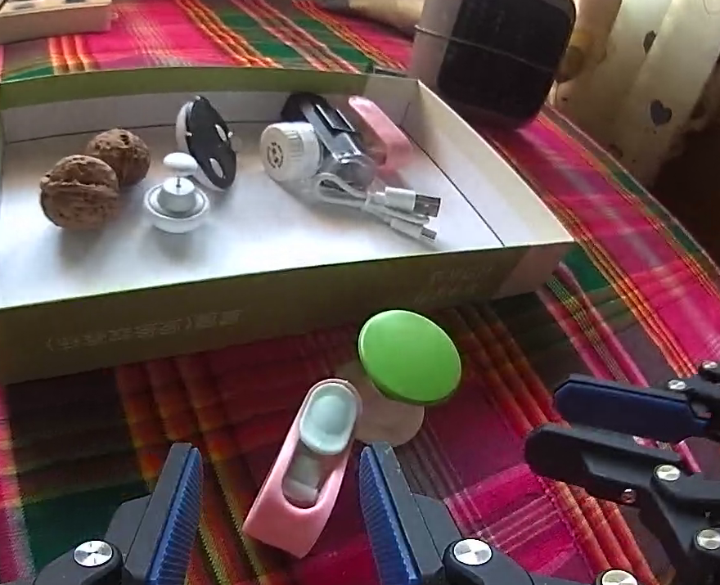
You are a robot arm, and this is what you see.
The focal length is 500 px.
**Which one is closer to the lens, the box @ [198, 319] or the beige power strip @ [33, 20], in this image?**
The box.

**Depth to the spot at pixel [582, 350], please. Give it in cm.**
Around 22.7 centimetres.

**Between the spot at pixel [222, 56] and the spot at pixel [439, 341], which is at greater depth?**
The spot at pixel [222, 56].

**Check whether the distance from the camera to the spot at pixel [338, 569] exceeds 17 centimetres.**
No.

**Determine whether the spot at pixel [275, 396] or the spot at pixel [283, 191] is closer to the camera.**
The spot at pixel [275, 396].

